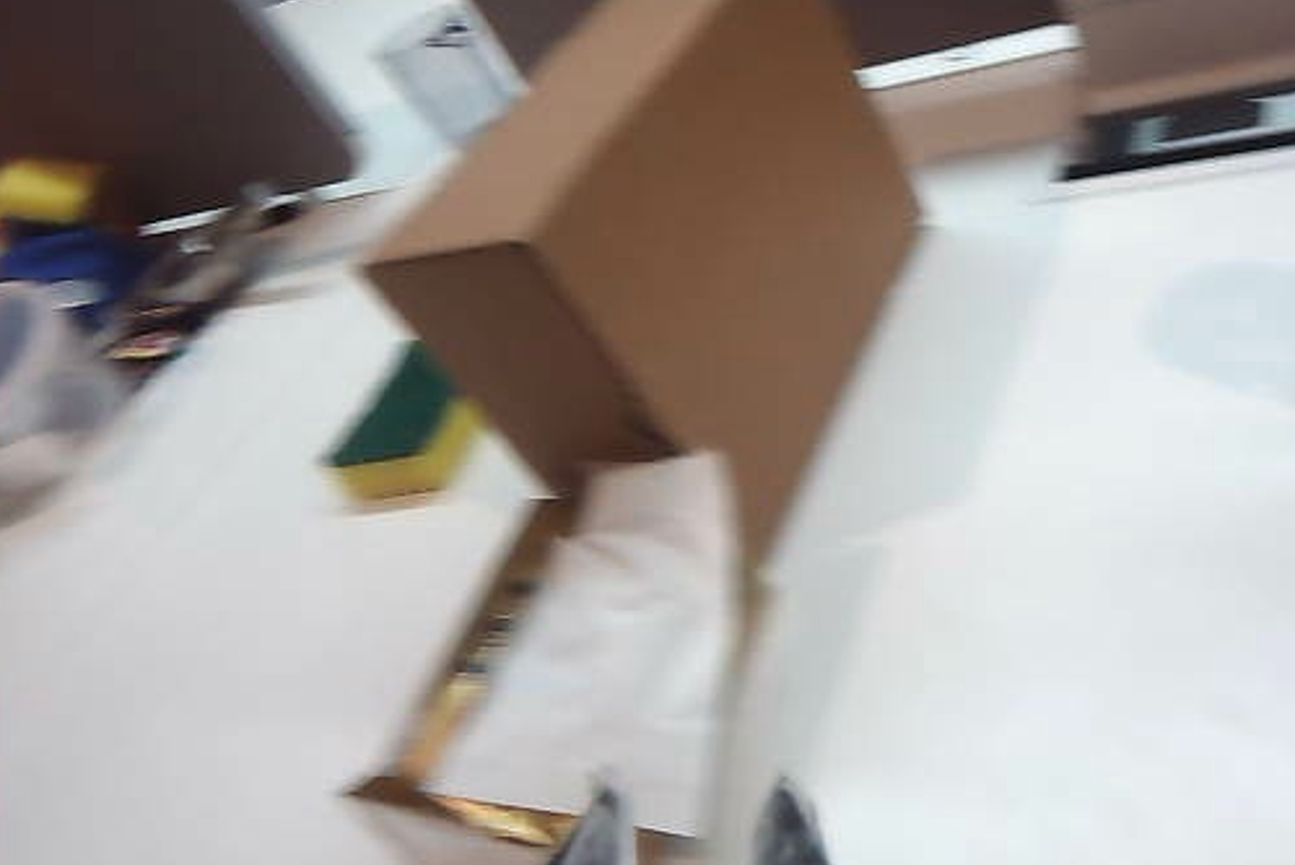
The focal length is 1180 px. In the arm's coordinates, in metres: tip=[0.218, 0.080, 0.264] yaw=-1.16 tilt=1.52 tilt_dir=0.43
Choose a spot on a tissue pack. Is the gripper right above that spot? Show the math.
Tissue pack: at (595, 679)
Going straight down, the gripper lands: below the picture
Error right in the picture ≈ -0.150 m
Error up in the picture ≈ 0.199 m
Picture right, in the arm's axes = (cos(yaw), sin(yaw)) = (cos(-1.16), sin(-1.16)) = (0.399, -0.917)
Picture up, in the arm's axes = (-sin(yaw), cos(yaw)) = (0.917, 0.399)
Move = error right · picture right + error up · picture up = -0.150 · (0.399, -0.917) + 0.199 · (0.917, 0.399) = (0.123, 0.217) m
Target = tip + move = (0.218, 0.080) + (0.123, 0.217) = (0.341, 0.297) m
Distance to move = √(0.123² + 0.217²) = 0.249 m
Lined up (within 0.02 m)? 0.249 ≥ 0.02, so no
